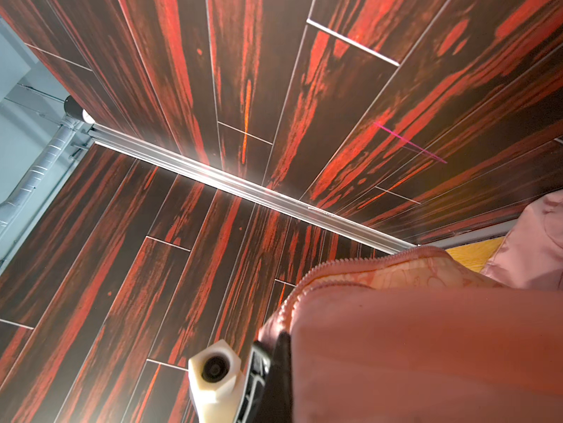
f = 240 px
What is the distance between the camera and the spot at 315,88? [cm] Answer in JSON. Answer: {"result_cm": 31.8}
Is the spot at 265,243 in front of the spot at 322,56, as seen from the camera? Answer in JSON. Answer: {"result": false}
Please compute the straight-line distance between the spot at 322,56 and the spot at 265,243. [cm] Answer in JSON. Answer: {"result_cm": 46.5}
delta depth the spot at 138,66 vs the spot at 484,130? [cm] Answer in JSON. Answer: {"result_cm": 8.9}
